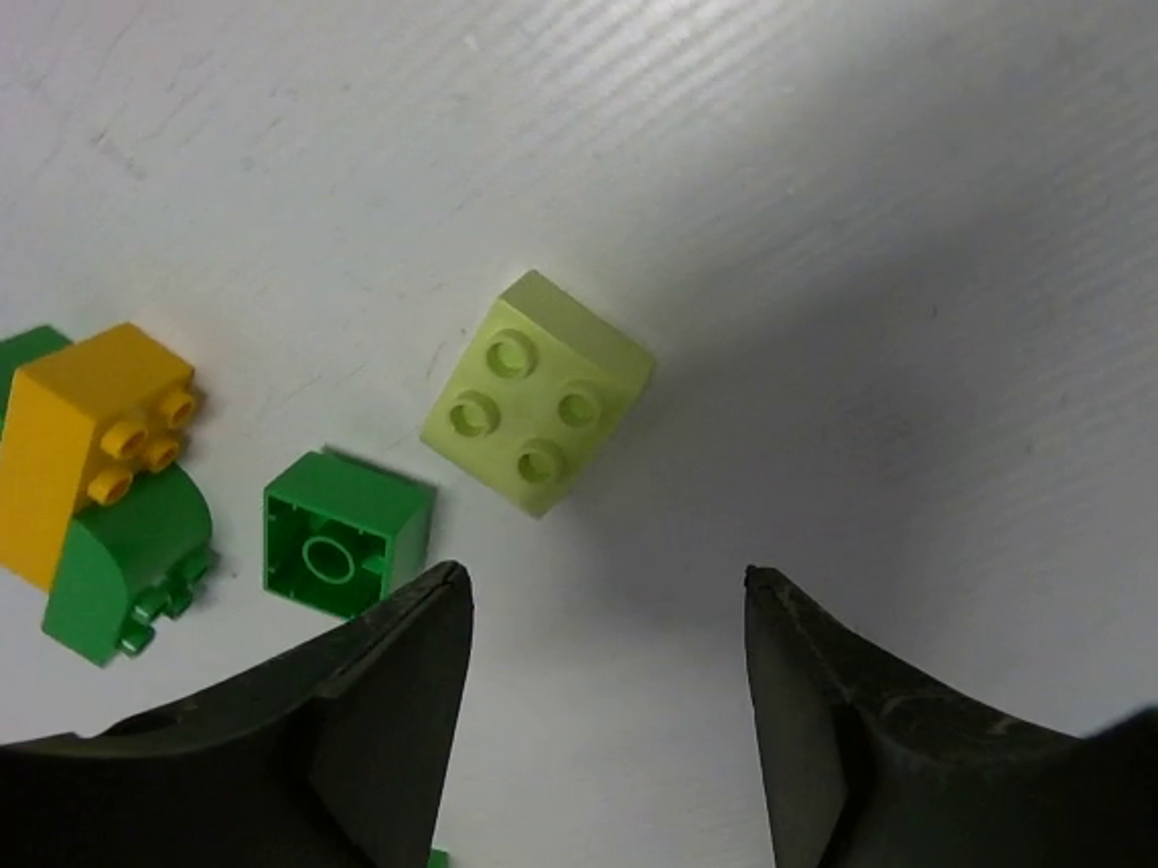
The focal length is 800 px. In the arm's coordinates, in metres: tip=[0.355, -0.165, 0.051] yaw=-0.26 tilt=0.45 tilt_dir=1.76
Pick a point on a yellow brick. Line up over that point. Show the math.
Yellow brick: pixel (102, 406)
Where the gripper would land: (645, 493)
Error right in the picture ~ -0.114 m
Error up in the picture ~ 0.023 m
Picture right, in the arm's axes = (cos(yaw), sin(yaw)) = (cos(-0.26), sin(-0.26)) = (0.966, -0.257)
Picture up, in the arm's axes = (-sin(yaw), cos(yaw)) = (0.257, 0.966)
Move = error right * picture right + error up * picture up = -0.114 * (0.966, -0.257) + 0.023 * (0.257, 0.966) = (-0.104, 0.052) m
New position = tip + move = (0.355, -0.165) + (-0.104, 0.052) = (0.251, -0.113) m
Distance to move = sqrt((-0.104)**2 + 0.052**2) = 0.116 m
Lined up before the move (within 0.02 m)? 0.116 >= 0.02, so no
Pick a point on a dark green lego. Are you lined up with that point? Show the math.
Dark green lego: pixel (349, 522)
Where the gripper would land: (645, 493)
Error right in the picture ~ -0.061 m
Error up in the picture ~ -0.003 m
Picture right, in the arm's axes = (cos(yaw), sin(yaw)) = (cos(-0.26), sin(-0.26)) = (0.966, -0.257)
Picture up, in the arm's axes = (-sin(yaw), cos(yaw)) = (0.257, 0.966)
Move = error right * picture right + error up * picture up = -0.061 * (0.966, -0.257) + (-0.003) * (0.257, 0.966) = (-0.060, 0.013) m
New position = tip + move = (0.355, -0.165) + (-0.060, 0.013) = (0.295, -0.152) m
Distance to move = sqrt((-0.060)**2 + 0.013**2) = 0.061 m
Lined up (within 0.02 m)? 0.061 >= 0.02, so no
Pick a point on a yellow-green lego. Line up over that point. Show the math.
Yellow-green lego: pixel (548, 380)
Where the gripper would land: (645, 493)
Error right in the picture ~ -0.014 m
Error up in the picture ~ 0.034 m
Picture right, in the arm's axes = (cos(yaw), sin(yaw)) = (cos(-0.26), sin(-0.26)) = (0.966, -0.257)
Picture up, in the arm's axes = (-sin(yaw), cos(yaw)) = (0.257, 0.966)
Move = error right * picture right + error up * picture up = -0.014 * (0.966, -0.257) + 0.034 * (0.257, 0.966) = (-0.005, 0.036) m
New position = tip + move = (0.355, -0.165) + (-0.005, 0.036) = (0.350, -0.129) m
Distance to move = sqrt((-0.005)**2 + 0.036**2) = 0.036 m
Lined up before the move (within 0.02 m)? 0.036 >= 0.02, so no
